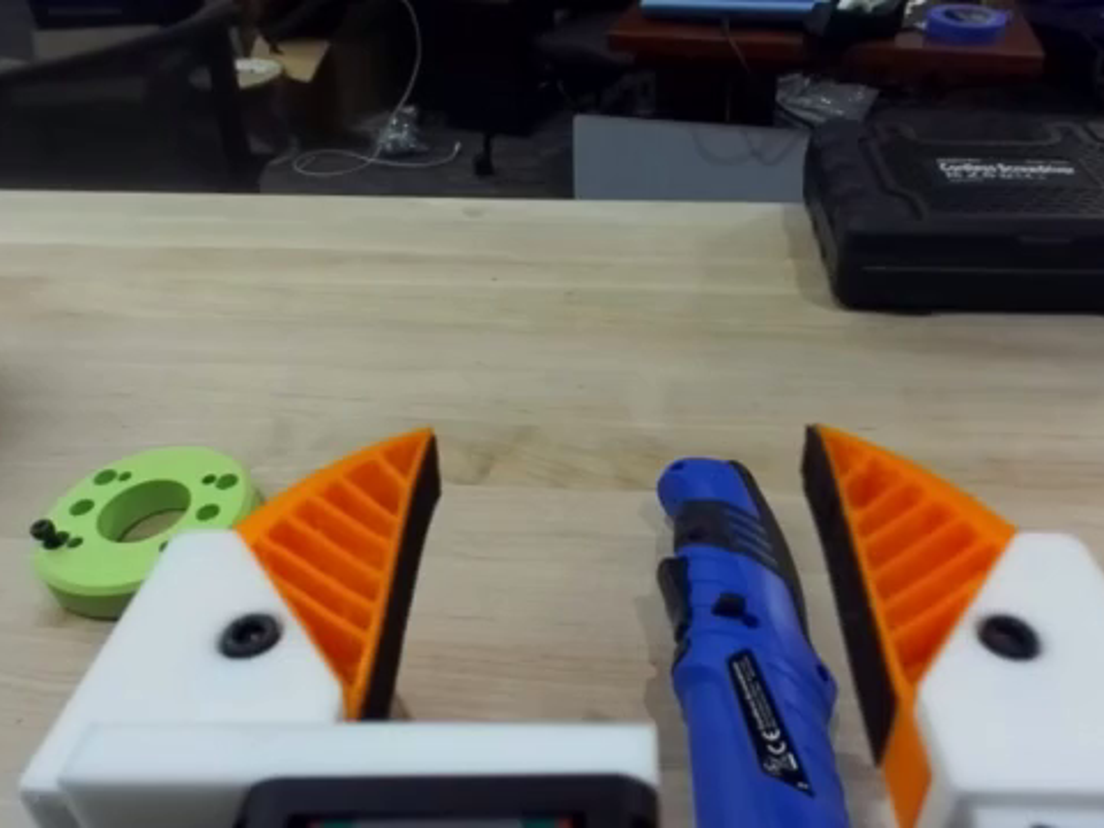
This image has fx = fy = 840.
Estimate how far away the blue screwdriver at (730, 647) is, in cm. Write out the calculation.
Real size ≈ 4.8 cm
Edge pixels: (675, 655), (809, 636)
Size in the image = √((809 - 675)² + (655 - 636)²) = 135 px
Depth = focal length · real size / size in the image = 840 · 4.8 / 135 = 29.9 cm
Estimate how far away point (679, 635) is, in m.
0.310
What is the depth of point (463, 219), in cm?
62.4
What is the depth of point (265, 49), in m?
2.907
